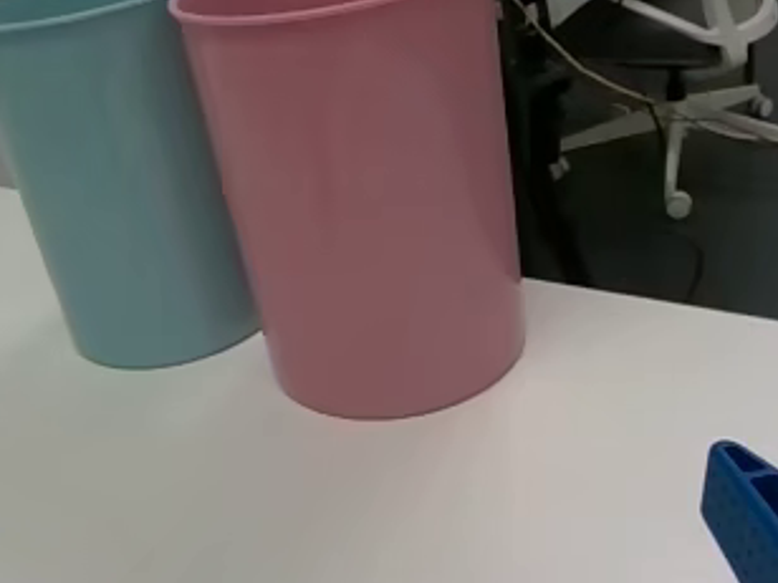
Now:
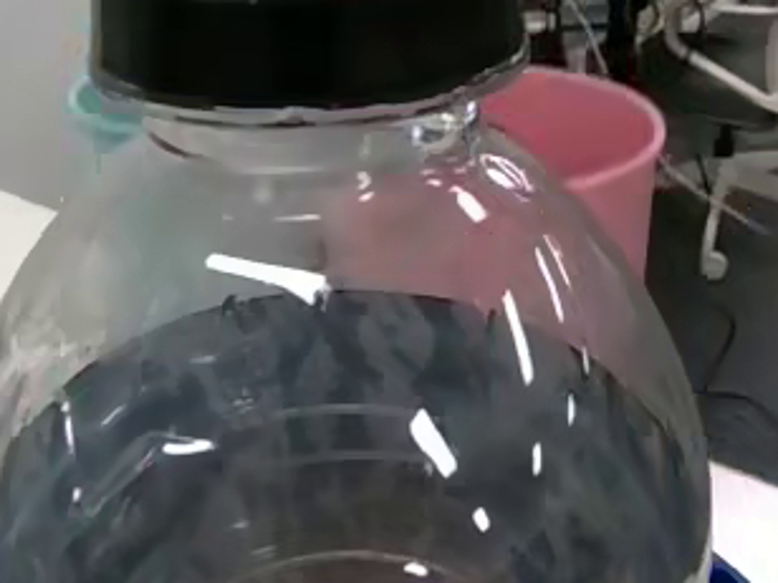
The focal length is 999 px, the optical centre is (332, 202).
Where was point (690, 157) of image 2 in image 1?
[642, 105]
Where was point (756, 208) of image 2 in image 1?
[715, 146]
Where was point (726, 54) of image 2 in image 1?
out of view
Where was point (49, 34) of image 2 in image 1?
out of view
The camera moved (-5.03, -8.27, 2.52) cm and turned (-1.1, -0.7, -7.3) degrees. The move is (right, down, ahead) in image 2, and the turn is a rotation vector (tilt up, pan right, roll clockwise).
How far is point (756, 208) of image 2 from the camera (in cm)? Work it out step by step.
Match in image 1: (715, 146)
Lens distortion: small
With the camera's turn undone = (715, 146) rotated by (1.1, 0.7, 7.3) degrees = (735, 177)
Disparity in y = 177 - 208 = -31 px
Pixels from centre = 177 - 202 = -25 px
Depth = (focal length · move down - pixels from centre · move ahead) / disparity = (999 · (-8.27) - (-25) · 2.52) / (-31) = (-8261.73 - (-63)) / (-31) = -8198.73 / (-31) = 264.5 cm
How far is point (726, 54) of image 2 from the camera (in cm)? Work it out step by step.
Match in image 1: out of view, so can't triangulate
Estimated depth ≈ 247.0 cm
